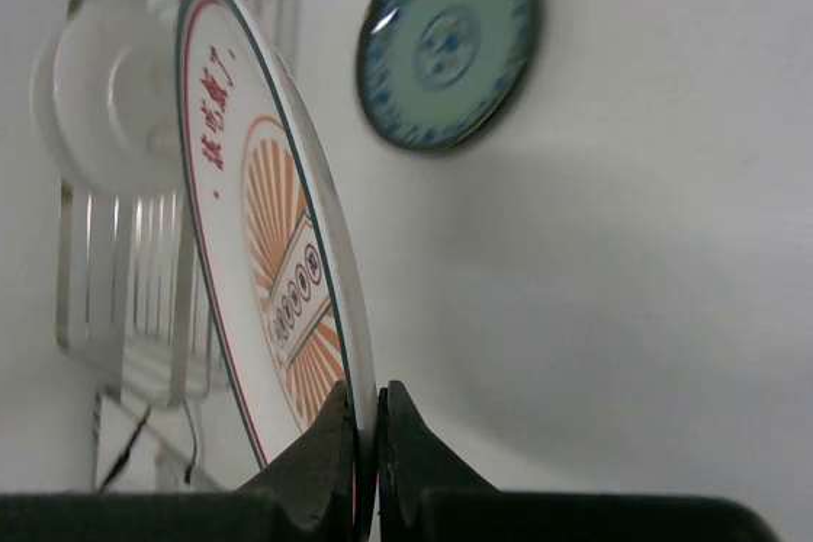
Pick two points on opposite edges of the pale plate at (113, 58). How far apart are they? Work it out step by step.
Real size ≈ 16.0 cm
Edges: (107, 3), (123, 195)
Size in the image = √((123 − 107)² + (195 − 3)²) = 193 px
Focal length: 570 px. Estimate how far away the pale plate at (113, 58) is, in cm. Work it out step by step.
Distance from the camera = focal length × real size / size in the image = 570 × 16.0 / 193 = 47.3 cm
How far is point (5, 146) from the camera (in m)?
0.748
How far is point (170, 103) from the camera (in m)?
0.524
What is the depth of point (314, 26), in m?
0.495
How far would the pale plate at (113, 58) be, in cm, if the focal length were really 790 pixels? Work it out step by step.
Distance from the camera = focal length × real size / size in the image = 790 × 16.0 / 193 = 65.5 cm
